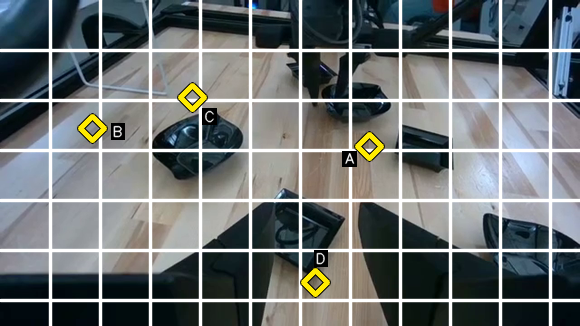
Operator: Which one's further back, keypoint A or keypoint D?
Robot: keypoint A
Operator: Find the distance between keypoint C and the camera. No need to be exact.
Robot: 41cm
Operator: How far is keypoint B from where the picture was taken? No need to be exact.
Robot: 35cm
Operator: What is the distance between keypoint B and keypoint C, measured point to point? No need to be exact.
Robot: 13cm
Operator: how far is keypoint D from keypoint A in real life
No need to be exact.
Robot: 19cm
